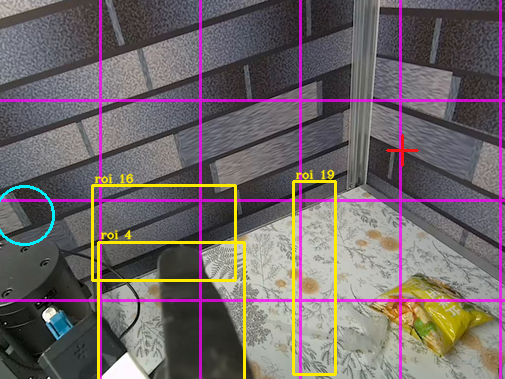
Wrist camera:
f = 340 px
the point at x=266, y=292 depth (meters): 0.697
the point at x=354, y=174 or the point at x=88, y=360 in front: point at x=88, y=360
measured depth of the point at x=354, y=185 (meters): 1.009
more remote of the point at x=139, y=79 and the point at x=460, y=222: point at x=460, y=222
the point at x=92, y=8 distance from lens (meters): 0.554
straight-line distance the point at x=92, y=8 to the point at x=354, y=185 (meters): 0.766
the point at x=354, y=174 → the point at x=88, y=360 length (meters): 0.929
